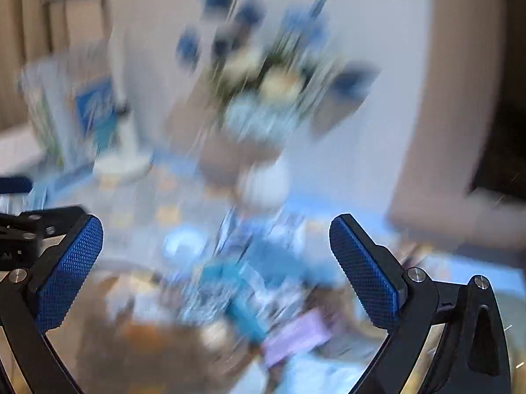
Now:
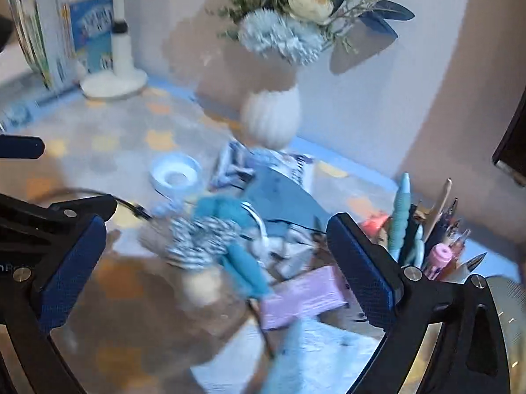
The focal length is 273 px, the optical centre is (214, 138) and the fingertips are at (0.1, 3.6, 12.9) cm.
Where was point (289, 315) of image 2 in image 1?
[285, 351]
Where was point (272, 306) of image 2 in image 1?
[271, 346]
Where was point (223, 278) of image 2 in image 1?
[228, 326]
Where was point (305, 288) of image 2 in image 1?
[297, 329]
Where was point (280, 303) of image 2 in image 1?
[277, 343]
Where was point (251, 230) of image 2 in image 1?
[252, 284]
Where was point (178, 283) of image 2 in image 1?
[190, 336]
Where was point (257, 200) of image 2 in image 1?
[253, 262]
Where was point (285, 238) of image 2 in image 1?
[280, 291]
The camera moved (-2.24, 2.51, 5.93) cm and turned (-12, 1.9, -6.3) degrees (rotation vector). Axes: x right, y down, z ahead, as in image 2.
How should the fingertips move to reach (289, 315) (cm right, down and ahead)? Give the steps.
In image 1: (285, 351)
Lens distortion: large, but it has little effect on this depth
With the camera's turn undone = (285, 351) rotated by (12, -1.9, 6.3) degrees = (249, 275)
Shift in x = 249 - 289 = -40 px
Pixels from centre = 249 - 214 = 35 px
Depth = (focal length * move right - pixels from centre * move ahead) / shift = (273 * (-2.24) - 35 * 5.93) / (-40) = (-611.52 - 207.55) / (-40) = -819.07 / (-40) = 20.5 cm
Right of the camera ≈ 7.0 cm
Down from the camera ≈ 16.3 cm
From the fingertips = (right, down, depth) - fingertips = (7.0, 16.3, 20.5) - (0.1, 3.6, 12.9) = (6.9, 12.7, 7.6) cm
Between the fingers? no
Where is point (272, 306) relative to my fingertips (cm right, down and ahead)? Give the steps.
In image 1: (271, 346)
Lens distortion: too large to triangulate
Depth by eye ≈ 20.8 cm
Right of the camera ≈ 5.3 cm
Down from the camera ≈ 15.2 cm
From the fingertips = (right, down, depth) - fingertips = (5.3, 15.2, 20.8) - (0.1, 3.6, 12.9) = (5.2, 11.6, 7.9) cm
Between the fingers? no
